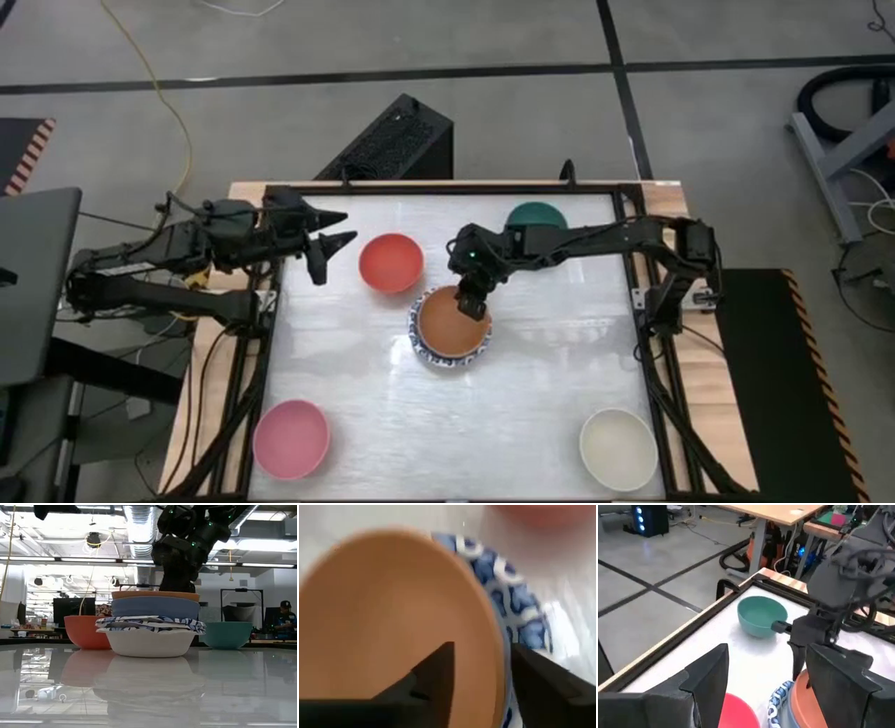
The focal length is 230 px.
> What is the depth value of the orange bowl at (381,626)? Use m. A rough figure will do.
approx. 0.18 m
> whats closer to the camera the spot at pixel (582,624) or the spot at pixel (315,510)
the spot at pixel (582,624)
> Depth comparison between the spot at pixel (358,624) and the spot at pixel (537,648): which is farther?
the spot at pixel (358,624)
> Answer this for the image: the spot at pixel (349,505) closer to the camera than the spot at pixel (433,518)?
no
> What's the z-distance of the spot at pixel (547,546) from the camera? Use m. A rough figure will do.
approx. 0.21 m
